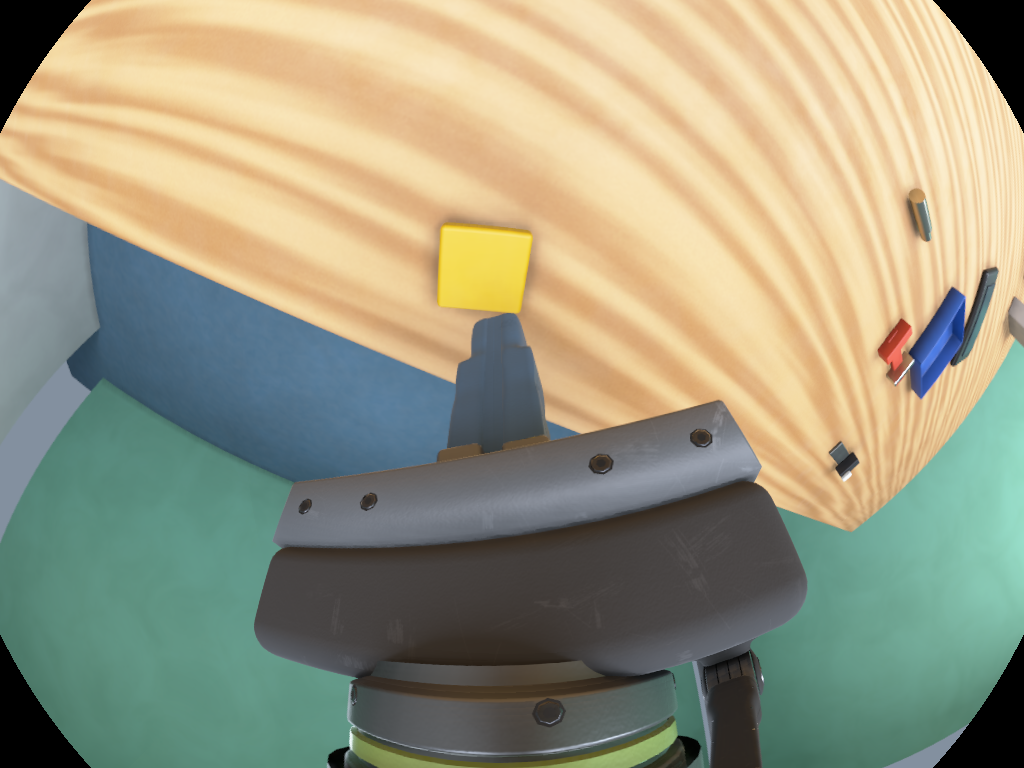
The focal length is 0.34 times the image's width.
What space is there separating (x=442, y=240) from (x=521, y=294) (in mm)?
54

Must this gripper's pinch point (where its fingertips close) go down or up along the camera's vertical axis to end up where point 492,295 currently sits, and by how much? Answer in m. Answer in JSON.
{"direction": "up", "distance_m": 0.028}

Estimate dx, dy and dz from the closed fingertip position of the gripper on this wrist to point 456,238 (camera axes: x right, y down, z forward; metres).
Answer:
(-0.024, -0.055, 0.016)

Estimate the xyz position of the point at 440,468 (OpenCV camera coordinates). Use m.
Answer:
(-0.015, 0.018, 0.072)

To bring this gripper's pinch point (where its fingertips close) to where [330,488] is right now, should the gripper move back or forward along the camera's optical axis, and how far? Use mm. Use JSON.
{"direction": "back", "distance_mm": 78}

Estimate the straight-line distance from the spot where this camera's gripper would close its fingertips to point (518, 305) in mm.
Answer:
50

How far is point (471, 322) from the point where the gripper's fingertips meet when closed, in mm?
68

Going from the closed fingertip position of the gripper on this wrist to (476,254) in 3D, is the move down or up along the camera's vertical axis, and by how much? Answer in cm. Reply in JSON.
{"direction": "up", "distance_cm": 4.7}

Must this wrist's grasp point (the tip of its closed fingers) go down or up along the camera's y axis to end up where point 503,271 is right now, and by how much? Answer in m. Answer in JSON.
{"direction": "up", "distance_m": 0.040}

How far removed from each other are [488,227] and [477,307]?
47 millimetres

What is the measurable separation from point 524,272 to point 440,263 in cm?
4.7

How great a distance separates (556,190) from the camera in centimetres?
16.4

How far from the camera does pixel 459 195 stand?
16.4 centimetres

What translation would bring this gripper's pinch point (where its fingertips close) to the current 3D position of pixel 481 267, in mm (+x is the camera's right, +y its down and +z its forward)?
(-11, -41, 27)

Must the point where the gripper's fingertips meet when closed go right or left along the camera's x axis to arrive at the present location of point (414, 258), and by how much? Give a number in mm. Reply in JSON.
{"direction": "left", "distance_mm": 52}

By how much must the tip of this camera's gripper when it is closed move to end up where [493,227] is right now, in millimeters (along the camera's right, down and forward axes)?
(-5, -61, 18)

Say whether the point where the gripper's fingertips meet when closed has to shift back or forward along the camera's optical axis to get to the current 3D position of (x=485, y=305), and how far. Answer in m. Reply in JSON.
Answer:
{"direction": "forward", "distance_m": 0.042}

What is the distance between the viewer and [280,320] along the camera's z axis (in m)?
0.987

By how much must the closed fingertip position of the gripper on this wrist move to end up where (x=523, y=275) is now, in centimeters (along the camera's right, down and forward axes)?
(1.2, -3.8, 3.1)

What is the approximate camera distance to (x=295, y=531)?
66 mm
